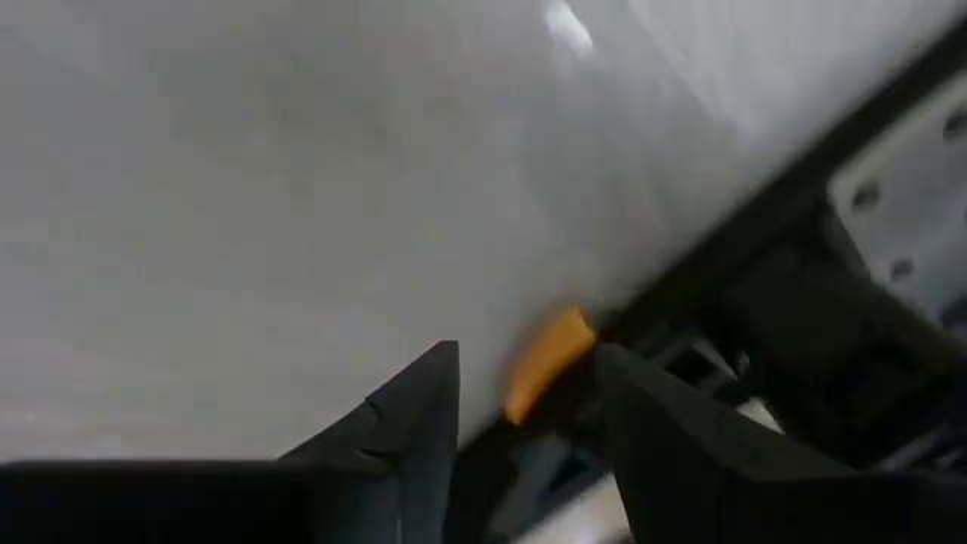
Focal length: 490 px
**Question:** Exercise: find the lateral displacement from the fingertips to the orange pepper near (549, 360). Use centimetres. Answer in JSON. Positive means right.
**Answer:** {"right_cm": 1.5}

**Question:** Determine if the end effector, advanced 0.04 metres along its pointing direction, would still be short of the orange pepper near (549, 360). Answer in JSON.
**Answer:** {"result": true}

